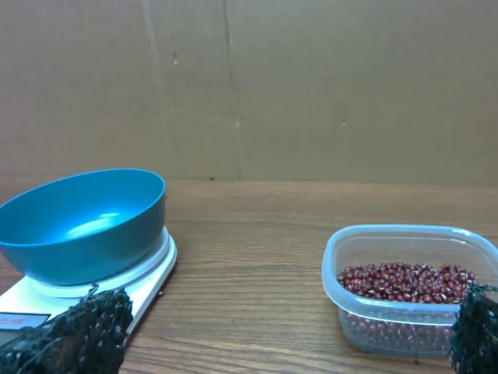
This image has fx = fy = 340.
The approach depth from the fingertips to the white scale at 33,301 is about 7 in.
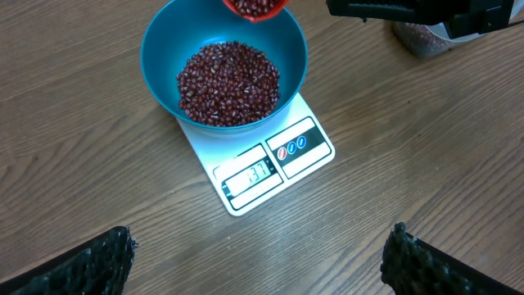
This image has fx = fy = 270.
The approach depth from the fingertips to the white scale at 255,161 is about 8 in.
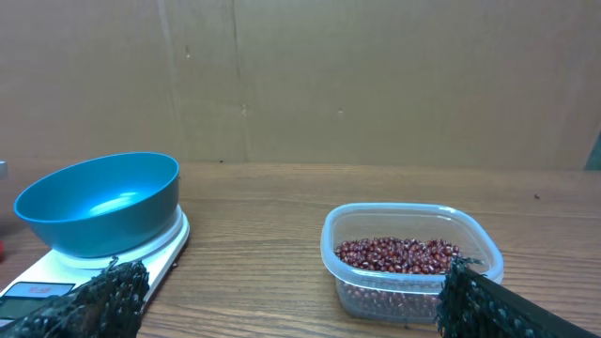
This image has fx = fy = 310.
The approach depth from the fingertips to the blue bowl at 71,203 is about 10 in.
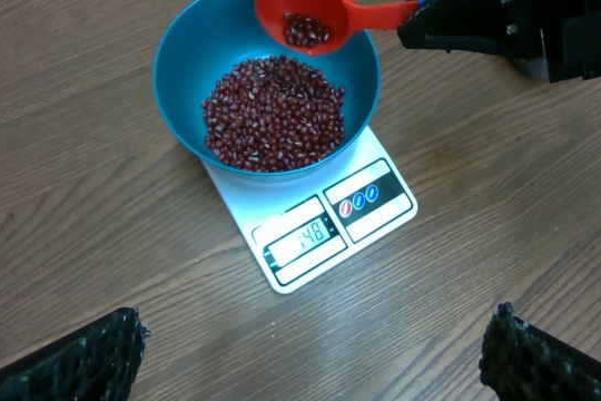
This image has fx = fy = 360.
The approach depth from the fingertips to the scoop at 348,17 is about 7 in.
